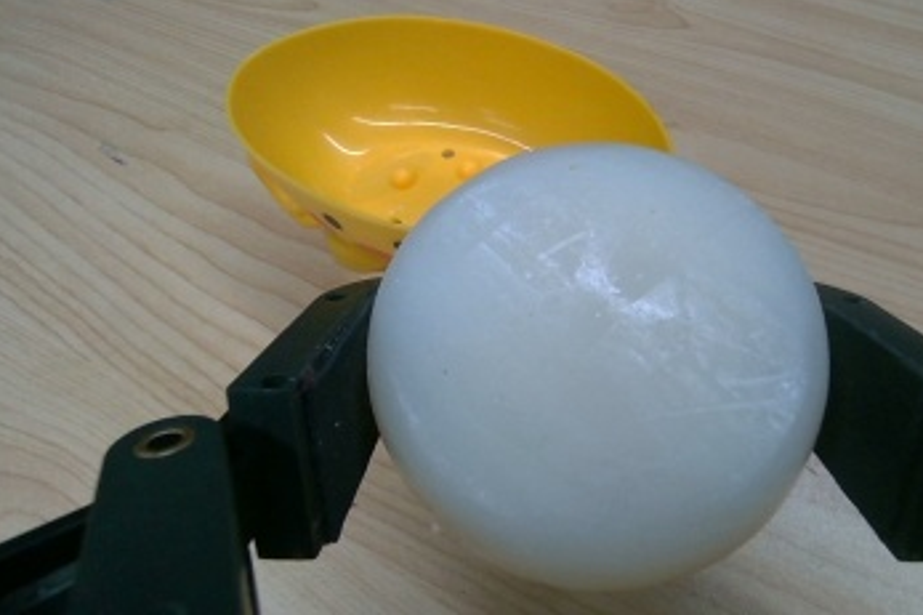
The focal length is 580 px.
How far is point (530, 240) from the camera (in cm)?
7.6
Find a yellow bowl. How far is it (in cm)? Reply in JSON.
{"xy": [381, 105], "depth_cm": 18.9}
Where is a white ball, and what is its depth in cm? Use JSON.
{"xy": [597, 336], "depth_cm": 7.2}
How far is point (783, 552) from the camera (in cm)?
14.6
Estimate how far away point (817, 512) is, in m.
0.15
